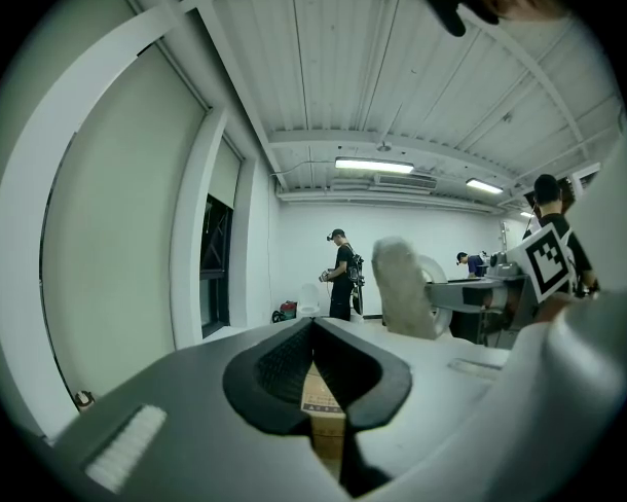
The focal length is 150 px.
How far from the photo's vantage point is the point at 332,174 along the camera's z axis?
266.3 cm

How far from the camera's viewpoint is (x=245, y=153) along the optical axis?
1662 millimetres

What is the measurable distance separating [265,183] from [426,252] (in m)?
3.688

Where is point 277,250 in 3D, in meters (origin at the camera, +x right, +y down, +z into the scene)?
(-0.702, -0.008, 2.931)

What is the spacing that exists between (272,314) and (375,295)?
2137 mm

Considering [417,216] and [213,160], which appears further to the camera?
[417,216]

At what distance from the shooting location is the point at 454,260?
318.3cm

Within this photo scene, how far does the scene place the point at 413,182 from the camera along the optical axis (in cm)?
235.4

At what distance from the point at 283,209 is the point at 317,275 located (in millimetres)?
1546

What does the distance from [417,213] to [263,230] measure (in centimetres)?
342.9

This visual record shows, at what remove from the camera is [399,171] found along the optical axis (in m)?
1.920

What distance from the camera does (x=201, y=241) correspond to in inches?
58.56

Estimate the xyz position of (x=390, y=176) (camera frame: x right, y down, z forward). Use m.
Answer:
(1.308, -1.267, 2.312)

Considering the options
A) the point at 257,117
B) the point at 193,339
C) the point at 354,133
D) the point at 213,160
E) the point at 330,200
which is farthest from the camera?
the point at 330,200

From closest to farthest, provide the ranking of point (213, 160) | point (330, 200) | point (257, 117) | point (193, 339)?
point (193, 339)
point (213, 160)
point (257, 117)
point (330, 200)

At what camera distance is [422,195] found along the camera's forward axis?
268.6cm

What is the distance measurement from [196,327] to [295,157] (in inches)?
97.50

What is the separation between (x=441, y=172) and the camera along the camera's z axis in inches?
83.71

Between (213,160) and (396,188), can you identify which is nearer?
(213,160)

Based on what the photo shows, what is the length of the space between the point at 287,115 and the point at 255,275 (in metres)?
2.004

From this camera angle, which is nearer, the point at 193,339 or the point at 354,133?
the point at 193,339

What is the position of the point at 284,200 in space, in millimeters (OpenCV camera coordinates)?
(-577, -999, 2915)

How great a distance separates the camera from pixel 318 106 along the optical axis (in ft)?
4.262
